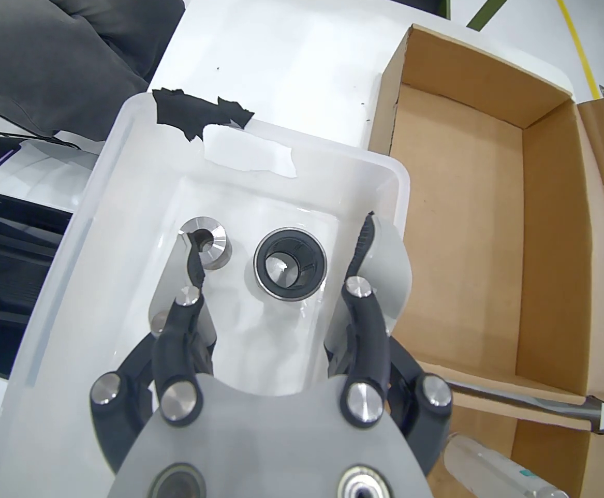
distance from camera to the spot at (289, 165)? 190 millimetres.
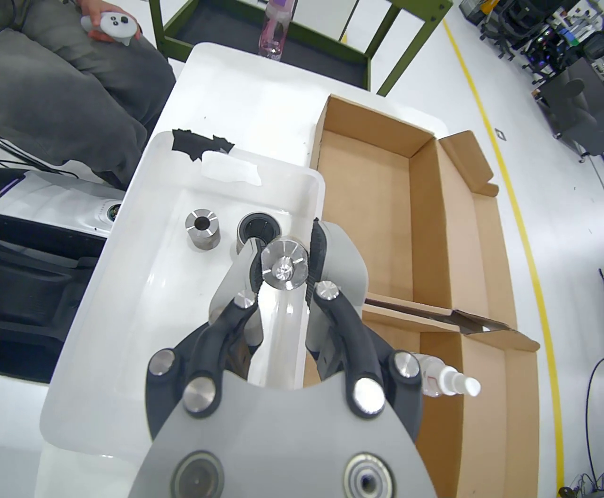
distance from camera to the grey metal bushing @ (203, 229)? 283 millimetres.
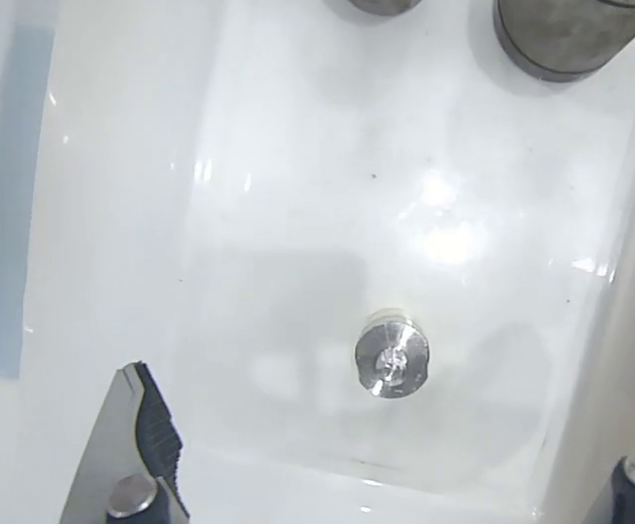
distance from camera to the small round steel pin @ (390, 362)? 143 millimetres.
